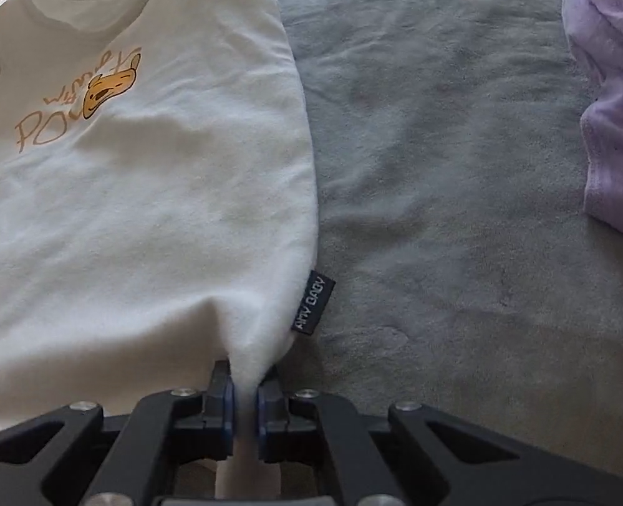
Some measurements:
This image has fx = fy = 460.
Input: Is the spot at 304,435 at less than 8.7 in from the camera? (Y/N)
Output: Y
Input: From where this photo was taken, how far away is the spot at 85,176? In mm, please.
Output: 240
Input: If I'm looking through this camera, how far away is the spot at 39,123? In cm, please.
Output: 30.5
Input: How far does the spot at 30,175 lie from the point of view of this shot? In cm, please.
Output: 26.0
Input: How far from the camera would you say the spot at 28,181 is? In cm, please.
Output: 25.6
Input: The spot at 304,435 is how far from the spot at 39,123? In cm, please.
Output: 33.1
